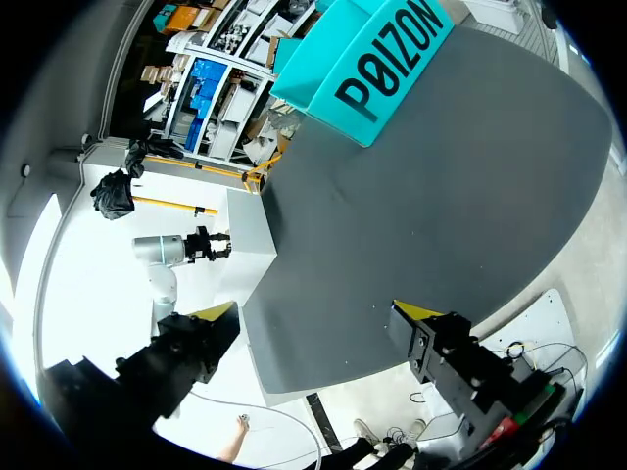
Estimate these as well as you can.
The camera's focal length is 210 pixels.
I'm trying to figure out if point [189, 149] or point [294, 94] is closer to the camera. Which?
Answer:
Point [294, 94].
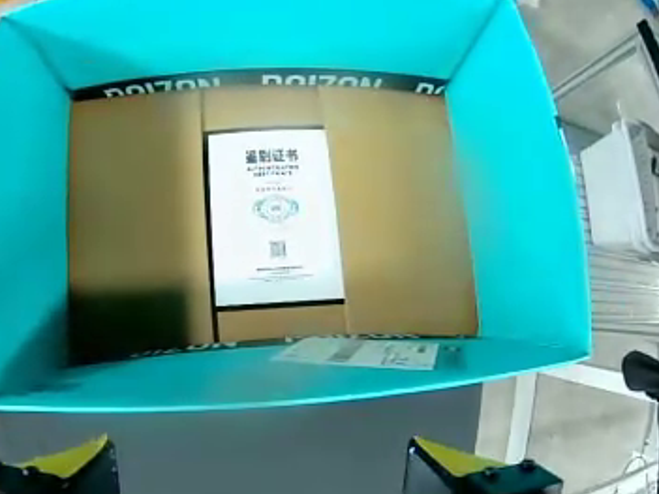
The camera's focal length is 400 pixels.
I'm trying to figure out if point [62, 143] or point [549, 308] is closer to the camera. Which?
Answer:
Point [549, 308].
